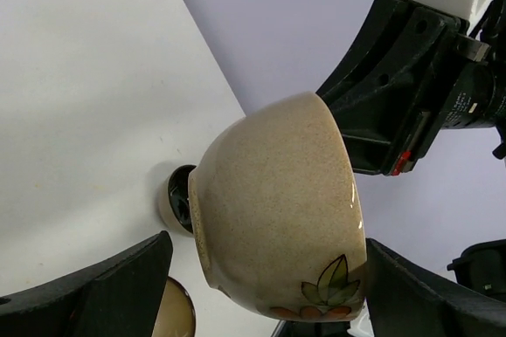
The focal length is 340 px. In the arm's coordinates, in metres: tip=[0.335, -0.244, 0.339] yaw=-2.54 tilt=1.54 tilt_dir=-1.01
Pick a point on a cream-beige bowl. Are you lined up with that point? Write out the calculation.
Cream-beige bowl: pixel (276, 217)
Spot straight below the gripper: below the picture
Offset right in the picture ≈ -0.018 m
Offset up in the picture ≈ -0.006 m (measured parallel to the ground, though from here the point appears above the landing spot)
Picture right, in the arm's axes = (cos(yaw), sin(yaw)) = (cos(-2.54), sin(-2.54)) = (-0.824, -0.566)
Picture up, in the arm's axes = (-sin(yaw), cos(yaw)) = (0.566, -0.824)
Move = offset right × picture right + offset up × picture up = -0.018 × (-0.824, -0.566) + (-0.006) × (0.566, -0.824) = (0.011, 0.015) m
Goal = tip + move = (0.335, -0.244) + (0.011, 0.015) = (0.346, -0.229) m
Distance to move = √(0.011² + 0.015²) = 0.019 m
Lined up (within 0.02 m)? 0.019 < 0.02, so yes
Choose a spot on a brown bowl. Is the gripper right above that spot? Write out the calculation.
Brown bowl: pixel (176, 322)
Spot straight below the gripper: below the picture
Offset right in the picture ≈ 0.164 m
Offset up in the picture ≈ 0.061 m
Picture right, in the arm's axes = (cos(yaw), sin(yaw)) = (cos(-2.54), sin(-2.54)) = (-0.824, -0.566)
Picture up, in the arm's axes = (-sin(yaw), cos(yaw)) = (0.566, -0.824)
Move = offset right × picture right + offset up × picture up = 0.164 × (-0.824, -0.566) + 0.061 × (0.566, -0.824) = (-0.101, -0.143) m
Goal = tip + move = (0.335, -0.244) + (-0.101, -0.143) = (0.234, -0.387) m
Distance to move = √((-0.101)² + (-0.143)²) = 0.175 m
Lined up (within 0.02 m)? 0.175 ≥ 0.02, so no
